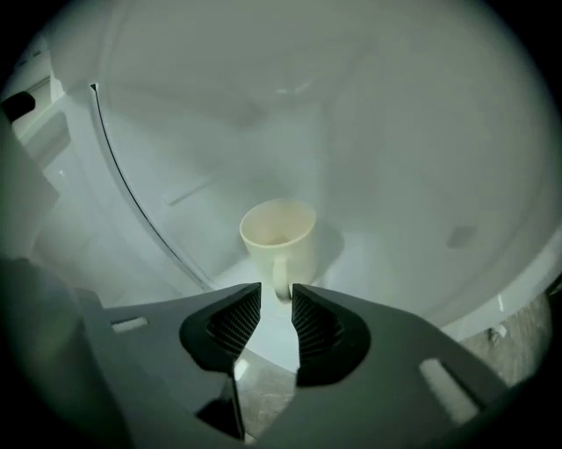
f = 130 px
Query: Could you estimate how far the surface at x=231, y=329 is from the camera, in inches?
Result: About 2.4 in.
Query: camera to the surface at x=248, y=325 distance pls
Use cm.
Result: About 7.6 cm.
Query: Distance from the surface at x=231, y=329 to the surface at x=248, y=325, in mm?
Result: About 20 mm.
